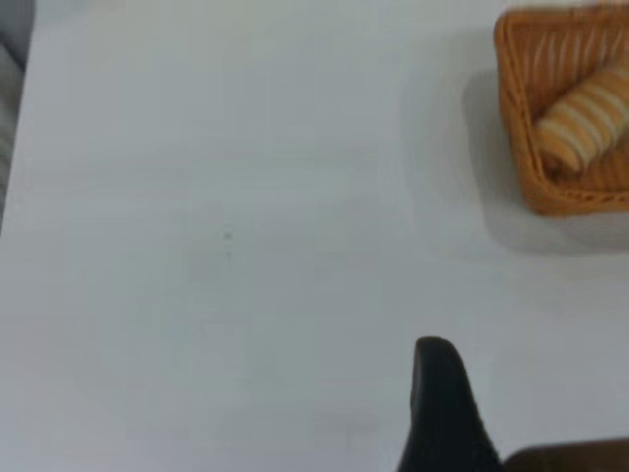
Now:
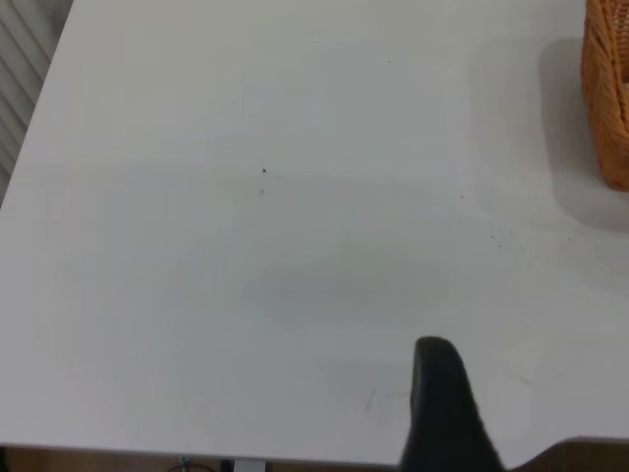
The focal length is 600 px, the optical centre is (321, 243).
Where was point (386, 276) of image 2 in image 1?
[349, 322]
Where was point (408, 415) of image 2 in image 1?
[381, 446]
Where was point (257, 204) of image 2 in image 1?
[224, 268]
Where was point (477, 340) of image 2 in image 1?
hidden
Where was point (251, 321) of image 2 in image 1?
[233, 379]
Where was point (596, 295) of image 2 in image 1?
[530, 315]
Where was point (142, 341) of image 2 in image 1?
[139, 412]
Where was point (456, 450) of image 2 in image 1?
on the gripper
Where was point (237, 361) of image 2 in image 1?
[226, 419]
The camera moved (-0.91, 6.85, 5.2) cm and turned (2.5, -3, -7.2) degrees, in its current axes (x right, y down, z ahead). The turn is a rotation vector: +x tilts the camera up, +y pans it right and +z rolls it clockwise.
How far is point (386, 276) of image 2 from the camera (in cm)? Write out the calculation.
Same point in image 1: (349, 322)
Lens distortion: small
Corrected for the turn = (349, 322) rotated by (-2.5, 3, 7.2) degrees = (369, 354)
Parallax in y = 354 - 276 = 78 px
Pixels from centre = 354 - 243 = 111 px
Depth = (focal length × move down - pixels from centre × move ahead) / parallax = (600 × 6.85 - 111 × 5.2) / 78 = (4110 - 577.2) / 78 = 3532.8 / 78 = 45.3 cm
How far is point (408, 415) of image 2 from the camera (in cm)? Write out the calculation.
Same point in image 1: (381, 446)
Lens distortion: small
Corrected for the turn = (381, 446) rotated by (-2.5, 3, 7.2) degrees = (386, 485)
Parallax in y = 485 - 415 = 70 px
Pixels from centre = 485 - 243 = 242 px
Depth = (focal length × move down - pixels from centre × move ahead) / parallax = (600 × 6.85 - 242 × 5.2) / 70 = (4110 - 1258.4) / 70 = 2851.6 / 70 = 40.7 cm
